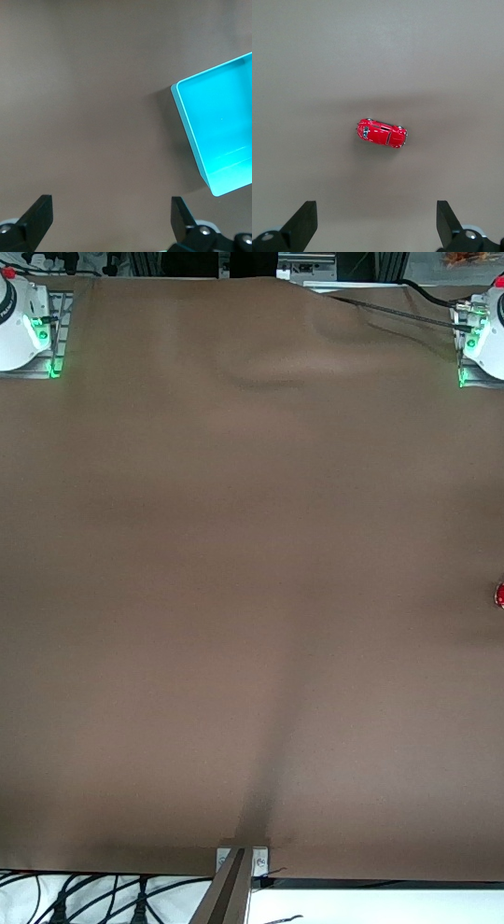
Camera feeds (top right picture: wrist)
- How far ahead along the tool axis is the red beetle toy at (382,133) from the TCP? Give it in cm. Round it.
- Close to 25 centimeters.
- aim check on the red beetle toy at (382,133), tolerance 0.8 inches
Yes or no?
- no
